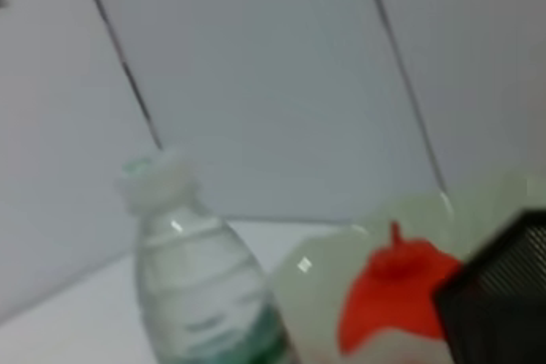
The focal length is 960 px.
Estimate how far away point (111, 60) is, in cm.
97.7
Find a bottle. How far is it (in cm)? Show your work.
Position in the image: (228, 361)
Endpoints: (157, 359), (277, 310)
Size in pixels = sqrt((277 - 157)^2 + (359 - 310)^2) = 130 px
True size: about 5.8 cm
Depth = focal length * true size / size in pixels = 960 * 5.8 / 130 = 42.8 cm
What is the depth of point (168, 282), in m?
0.423
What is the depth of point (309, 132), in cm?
80.1
